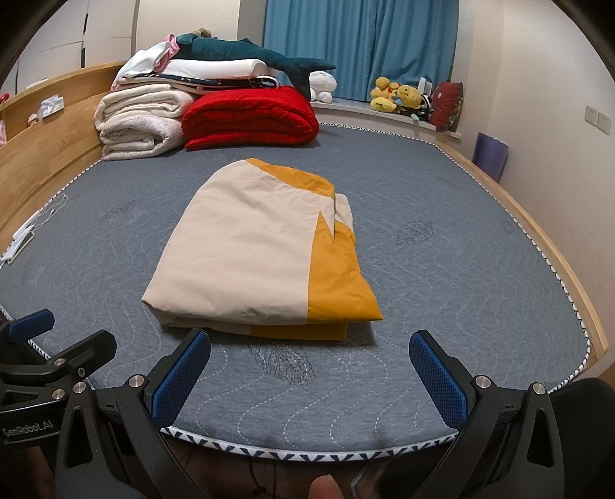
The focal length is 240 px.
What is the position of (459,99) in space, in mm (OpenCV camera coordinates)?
(928, -988, 984)

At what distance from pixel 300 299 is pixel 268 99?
82.8 cm

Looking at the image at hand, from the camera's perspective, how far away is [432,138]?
122.0 centimetres

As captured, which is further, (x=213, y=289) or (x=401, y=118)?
(x=401, y=118)

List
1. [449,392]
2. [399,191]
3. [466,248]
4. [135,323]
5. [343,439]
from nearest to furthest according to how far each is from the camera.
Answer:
[449,392] < [343,439] < [135,323] < [466,248] < [399,191]

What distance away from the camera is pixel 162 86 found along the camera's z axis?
0.693m

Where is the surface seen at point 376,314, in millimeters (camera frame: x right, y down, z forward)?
(76, 62, 256)

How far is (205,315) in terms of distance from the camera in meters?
0.246

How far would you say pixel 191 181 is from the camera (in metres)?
0.637

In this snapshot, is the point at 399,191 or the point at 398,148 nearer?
the point at 399,191

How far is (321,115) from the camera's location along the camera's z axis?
1.246 metres

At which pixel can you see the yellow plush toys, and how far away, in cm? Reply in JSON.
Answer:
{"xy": [396, 98], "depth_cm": 116.1}

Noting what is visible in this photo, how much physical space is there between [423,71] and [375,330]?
219.1 cm

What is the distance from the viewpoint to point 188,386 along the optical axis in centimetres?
8.5

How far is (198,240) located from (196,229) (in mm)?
28

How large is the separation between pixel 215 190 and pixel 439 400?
0.448 meters

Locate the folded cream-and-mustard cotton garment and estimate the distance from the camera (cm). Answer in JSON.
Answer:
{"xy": [246, 261], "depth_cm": 29.3}

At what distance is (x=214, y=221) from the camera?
0.350 m

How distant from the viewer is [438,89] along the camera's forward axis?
1.089 meters
